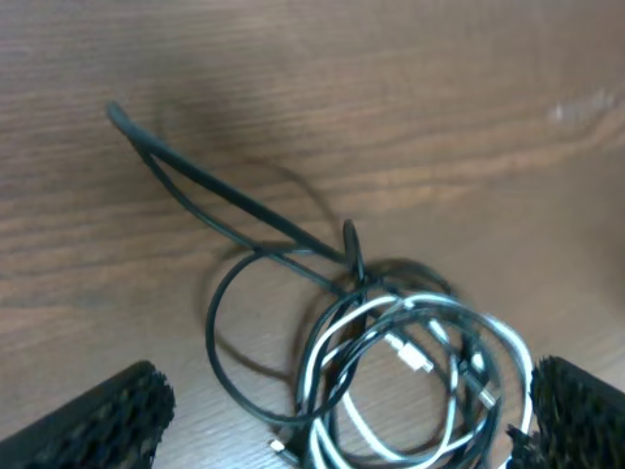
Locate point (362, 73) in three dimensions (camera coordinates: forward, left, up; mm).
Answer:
(324, -39, 124)

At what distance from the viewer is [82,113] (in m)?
0.271

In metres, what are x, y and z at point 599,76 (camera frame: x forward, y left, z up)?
(0.386, -0.279, 0.154)

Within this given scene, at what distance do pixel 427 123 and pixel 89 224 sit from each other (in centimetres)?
24.5

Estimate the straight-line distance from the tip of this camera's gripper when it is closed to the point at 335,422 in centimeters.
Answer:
18.3

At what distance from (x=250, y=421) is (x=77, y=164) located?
0.183 m

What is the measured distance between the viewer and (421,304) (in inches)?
10.64

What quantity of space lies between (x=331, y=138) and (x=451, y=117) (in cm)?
10.5

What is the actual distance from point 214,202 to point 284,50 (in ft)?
0.419

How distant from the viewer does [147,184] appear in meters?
0.269

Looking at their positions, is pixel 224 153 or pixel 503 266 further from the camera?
pixel 503 266

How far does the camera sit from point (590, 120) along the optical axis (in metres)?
0.369

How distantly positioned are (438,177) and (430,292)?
3.48 inches

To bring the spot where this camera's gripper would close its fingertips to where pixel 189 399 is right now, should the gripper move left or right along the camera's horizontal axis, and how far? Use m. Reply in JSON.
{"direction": "left", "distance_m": 0.077}

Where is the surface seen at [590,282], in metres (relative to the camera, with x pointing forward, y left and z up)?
(0.327, -0.229, -0.039)

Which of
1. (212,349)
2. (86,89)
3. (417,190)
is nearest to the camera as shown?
(212,349)

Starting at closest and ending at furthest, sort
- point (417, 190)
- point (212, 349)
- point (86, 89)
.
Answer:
point (212, 349) < point (86, 89) < point (417, 190)

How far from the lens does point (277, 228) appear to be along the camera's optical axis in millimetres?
281

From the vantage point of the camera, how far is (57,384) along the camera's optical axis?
23.5cm

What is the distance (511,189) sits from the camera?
0.331 m

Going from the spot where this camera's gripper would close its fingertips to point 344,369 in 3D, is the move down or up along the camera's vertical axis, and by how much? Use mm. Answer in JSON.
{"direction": "down", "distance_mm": 48}

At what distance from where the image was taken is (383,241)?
29.5 cm

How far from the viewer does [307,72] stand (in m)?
0.313

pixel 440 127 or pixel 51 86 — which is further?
pixel 440 127

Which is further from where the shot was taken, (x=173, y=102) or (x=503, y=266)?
(x=503, y=266)

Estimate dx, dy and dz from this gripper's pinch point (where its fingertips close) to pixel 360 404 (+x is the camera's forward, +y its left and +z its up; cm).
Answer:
(17.2, -2.3, -7.4)

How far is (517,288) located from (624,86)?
254mm
